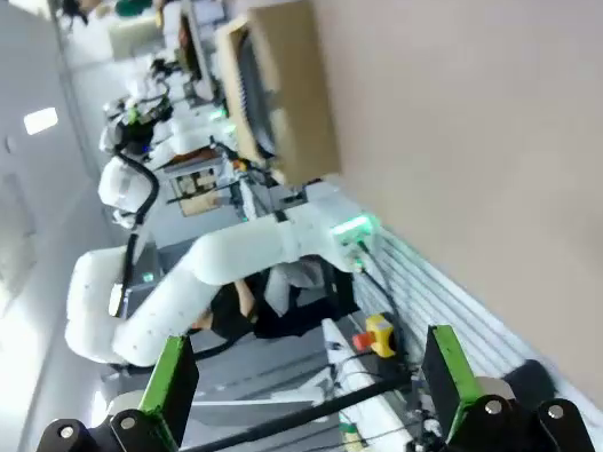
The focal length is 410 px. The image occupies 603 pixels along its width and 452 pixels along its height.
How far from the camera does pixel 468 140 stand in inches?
11.51

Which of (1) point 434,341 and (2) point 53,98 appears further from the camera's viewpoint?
(2) point 53,98

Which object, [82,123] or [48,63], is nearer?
[48,63]

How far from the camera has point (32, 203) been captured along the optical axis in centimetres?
317.5

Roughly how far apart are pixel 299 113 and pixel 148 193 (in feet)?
2.047

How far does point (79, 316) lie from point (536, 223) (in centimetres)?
87.7

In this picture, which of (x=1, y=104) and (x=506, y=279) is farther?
(x=1, y=104)

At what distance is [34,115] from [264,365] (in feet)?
11.956

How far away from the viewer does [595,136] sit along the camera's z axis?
17.8 centimetres

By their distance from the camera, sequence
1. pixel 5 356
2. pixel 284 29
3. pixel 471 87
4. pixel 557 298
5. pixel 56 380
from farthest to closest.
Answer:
pixel 56 380
pixel 5 356
pixel 284 29
pixel 471 87
pixel 557 298

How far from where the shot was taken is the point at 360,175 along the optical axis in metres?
0.519

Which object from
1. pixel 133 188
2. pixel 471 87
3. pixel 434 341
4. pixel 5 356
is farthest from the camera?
pixel 5 356

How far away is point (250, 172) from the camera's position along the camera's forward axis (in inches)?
102.02

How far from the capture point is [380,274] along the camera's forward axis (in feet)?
3.002

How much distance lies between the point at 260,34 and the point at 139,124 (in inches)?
21.82

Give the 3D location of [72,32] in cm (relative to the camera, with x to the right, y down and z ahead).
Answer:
(-315.5, -272.6, 473.7)

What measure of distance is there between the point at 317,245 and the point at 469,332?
38.6 centimetres

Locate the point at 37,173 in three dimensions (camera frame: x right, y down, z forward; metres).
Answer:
(-2.507, -0.516, 3.377)

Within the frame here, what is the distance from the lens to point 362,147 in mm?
490

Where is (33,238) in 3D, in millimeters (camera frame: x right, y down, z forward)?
(-2242, 96, 2983)

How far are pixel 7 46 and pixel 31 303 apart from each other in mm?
2506

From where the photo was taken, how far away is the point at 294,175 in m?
0.566

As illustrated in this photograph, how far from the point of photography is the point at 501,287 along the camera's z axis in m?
0.298
